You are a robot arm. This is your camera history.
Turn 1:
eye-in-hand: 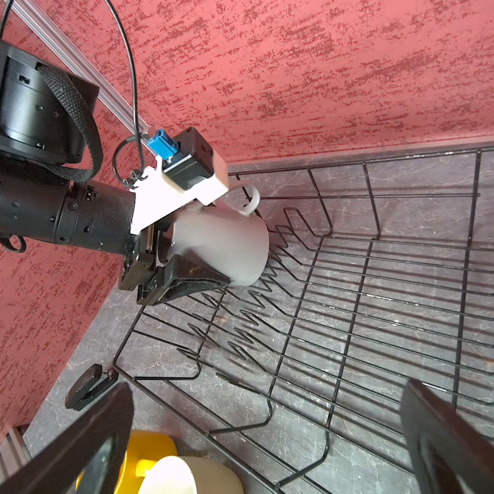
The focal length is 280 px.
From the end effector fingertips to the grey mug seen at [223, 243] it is 19.7cm.
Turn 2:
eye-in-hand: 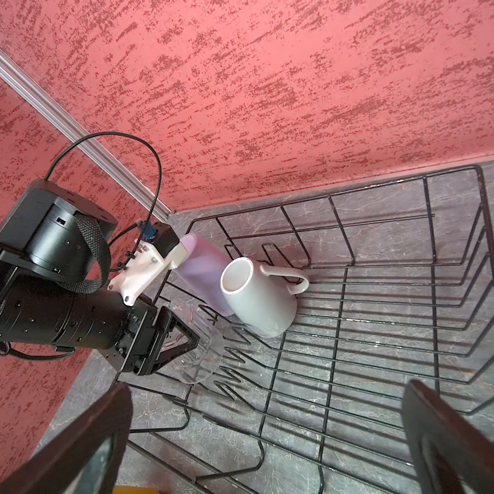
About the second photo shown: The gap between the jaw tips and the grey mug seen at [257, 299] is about 26.3cm.
